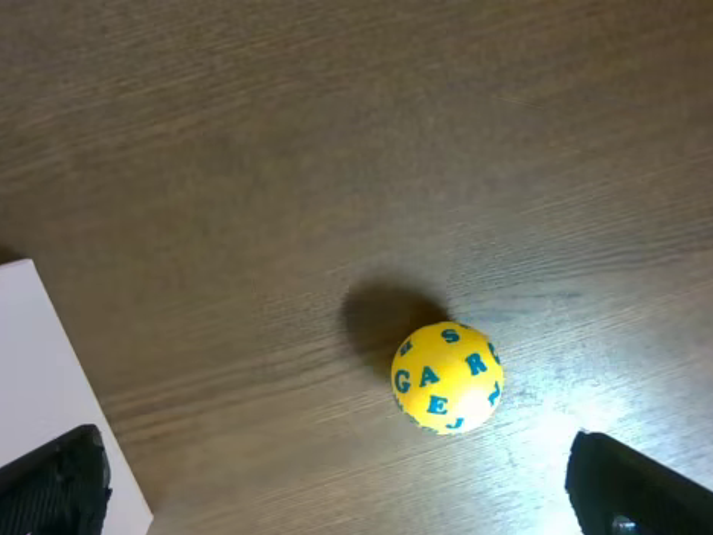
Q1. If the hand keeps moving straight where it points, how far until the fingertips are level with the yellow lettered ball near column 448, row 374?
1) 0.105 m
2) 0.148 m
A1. 2)

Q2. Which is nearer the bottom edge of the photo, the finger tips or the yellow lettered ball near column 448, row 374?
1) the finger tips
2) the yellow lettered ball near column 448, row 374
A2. 1)

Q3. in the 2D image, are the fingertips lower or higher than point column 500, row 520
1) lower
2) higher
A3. 2)

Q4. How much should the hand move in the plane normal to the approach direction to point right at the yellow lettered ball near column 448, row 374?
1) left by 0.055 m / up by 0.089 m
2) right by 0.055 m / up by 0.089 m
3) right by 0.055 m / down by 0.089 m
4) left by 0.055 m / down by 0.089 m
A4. 3)

